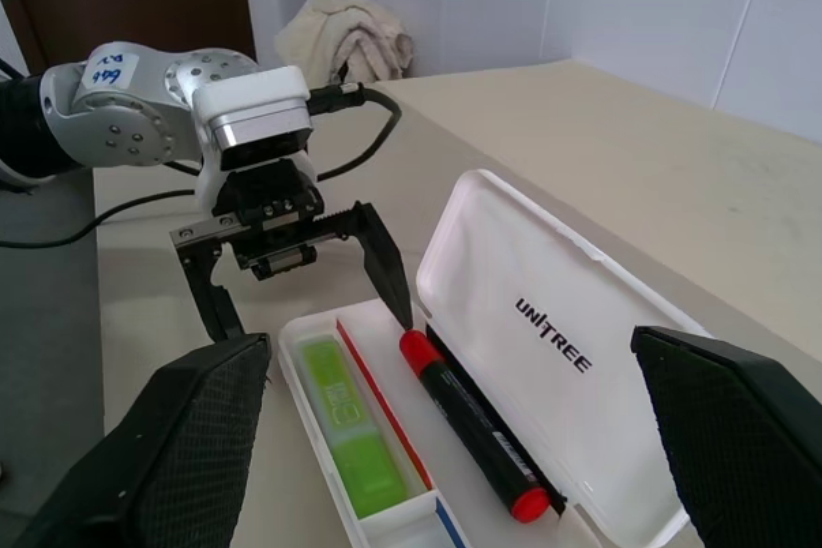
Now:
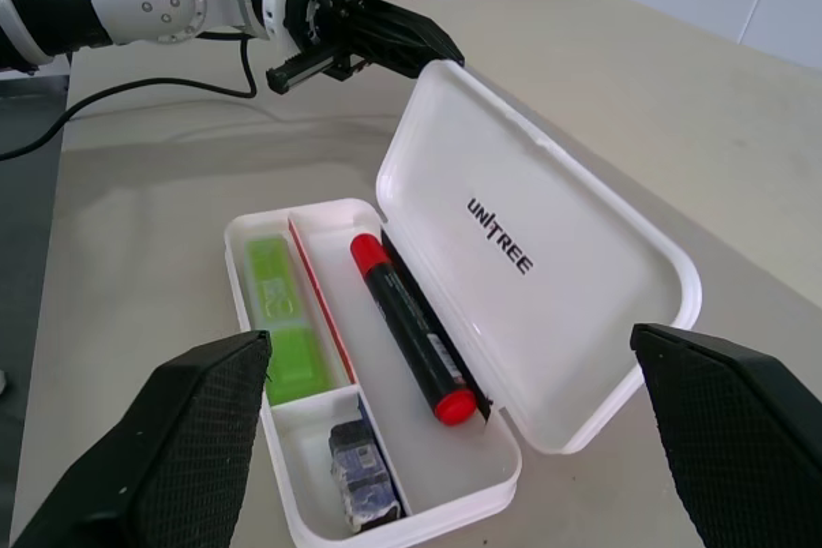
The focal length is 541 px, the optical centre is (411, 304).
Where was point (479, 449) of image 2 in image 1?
[557, 544]
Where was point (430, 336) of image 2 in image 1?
[495, 433]
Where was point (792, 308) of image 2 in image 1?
[819, 373]
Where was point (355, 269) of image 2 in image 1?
[408, 368]
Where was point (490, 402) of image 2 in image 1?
[564, 499]
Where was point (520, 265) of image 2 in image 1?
[577, 364]
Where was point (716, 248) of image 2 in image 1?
[736, 317]
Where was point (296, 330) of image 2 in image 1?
[366, 437]
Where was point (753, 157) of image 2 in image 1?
[751, 221]
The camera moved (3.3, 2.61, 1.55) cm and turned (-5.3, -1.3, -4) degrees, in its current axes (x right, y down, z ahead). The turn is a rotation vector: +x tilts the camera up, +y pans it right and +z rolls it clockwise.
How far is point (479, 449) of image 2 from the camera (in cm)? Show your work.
In image 1: (557, 544)
Lens distortion: small
With the camera's turn undone = (557, 544) rotated by (5.3, 1.3, 4) degrees = (550, 497)
Disparity in x = 550 − 479 = 71 px
Pixels from centre = 550 − 411 = 139 px
Depth = (focal length × move right − pixels from centre × move ahead) ÷ disparity = (541 × 3.3 − 139 × 1.55) ÷ 71 = (1785.3 − 215.45) ÷ 71 = 1569.85 ÷ 71 = 22.1 cm
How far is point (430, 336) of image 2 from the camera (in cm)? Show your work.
In image 1: (495, 433)
Lens distortion: small
With the camera's turn undone = (495, 433) rotated by (5.3, 1.3, 4) degrees = (499, 387)
Disparity in x = 499 − 430 = 69 px
Pixels from centre = 499 − 411 = 88 px
Depth = (focal length × move right − pixels from centre × move ahead) ÷ disparity = (541 × 3.3 − 88 × 1.55) ÷ 69 = (1785.3 − 136.4) ÷ 69 = 1648.9 ÷ 69 = 23.9 cm
